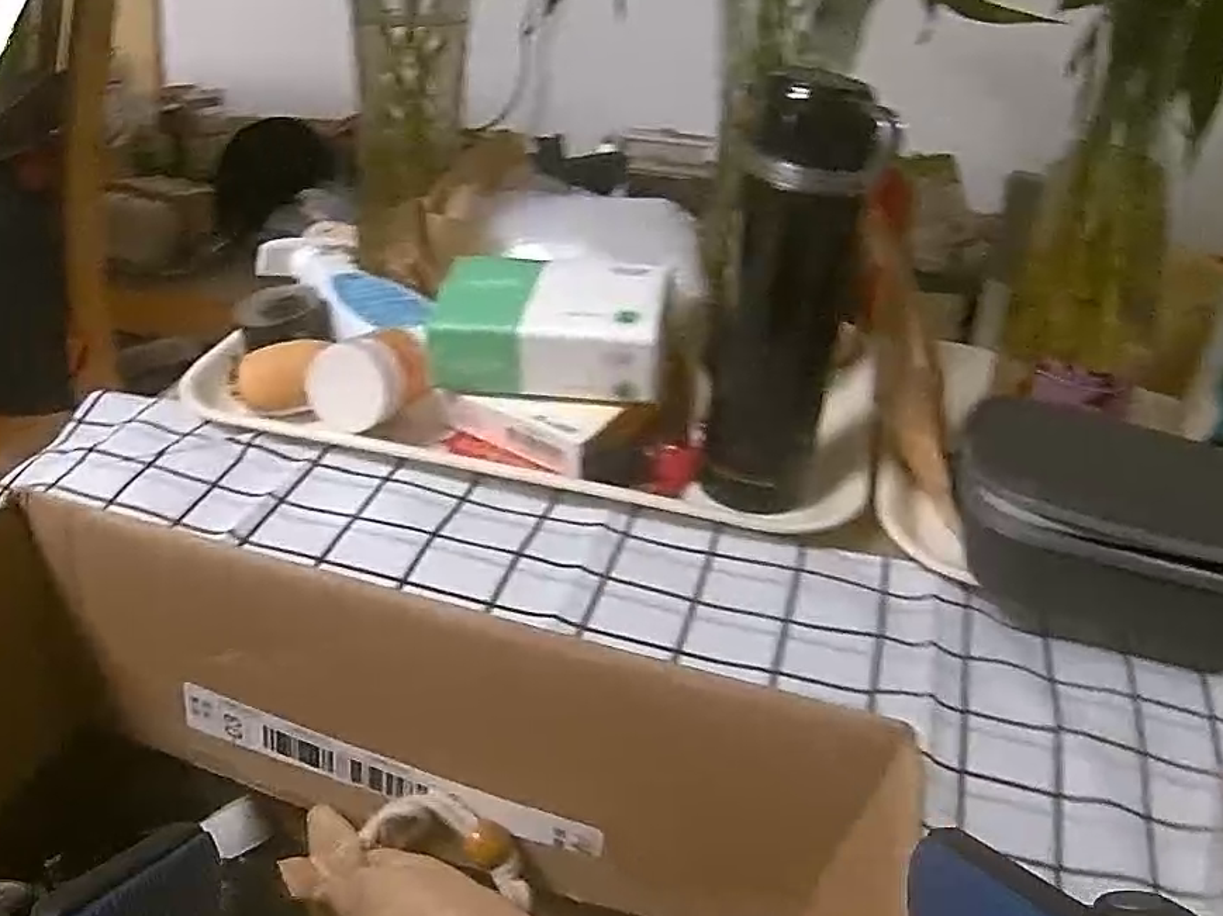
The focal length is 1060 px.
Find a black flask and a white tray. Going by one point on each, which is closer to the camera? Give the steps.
Black flask: pixel (814, 145), depth: about 46.0 cm
White tray: pixel (838, 483), depth: about 59.6 cm
Depths: 46.0 < 59.6
Closer: black flask
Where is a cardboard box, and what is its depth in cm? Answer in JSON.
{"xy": [736, 832], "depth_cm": 25.4}
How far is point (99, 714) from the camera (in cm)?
31.4
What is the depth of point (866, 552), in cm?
56.0
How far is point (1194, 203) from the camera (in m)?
0.954
